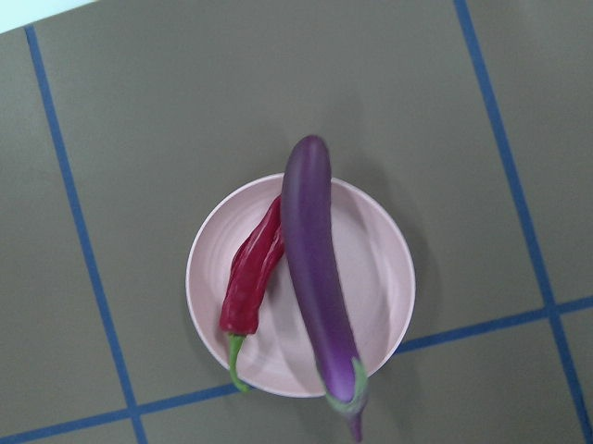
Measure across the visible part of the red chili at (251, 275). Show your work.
Actual size ≈ 14.9 cm
Edge pixels: (229, 365), (271, 202)
Size in the image = √((271 − 229)² + (365 − 202)²) = 168 px
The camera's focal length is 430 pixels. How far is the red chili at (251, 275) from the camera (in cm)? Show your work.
Depth = focal length × actual size / size in the image = 430 × 14.9 / 168 = 38.1 cm
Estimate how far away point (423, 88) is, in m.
0.390
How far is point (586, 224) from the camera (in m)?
0.377
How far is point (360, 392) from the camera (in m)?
0.344
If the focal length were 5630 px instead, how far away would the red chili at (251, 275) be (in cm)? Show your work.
Depth = focal length × actual size / size in the image = 5630 × 14.9 / 168 = 499.3 cm
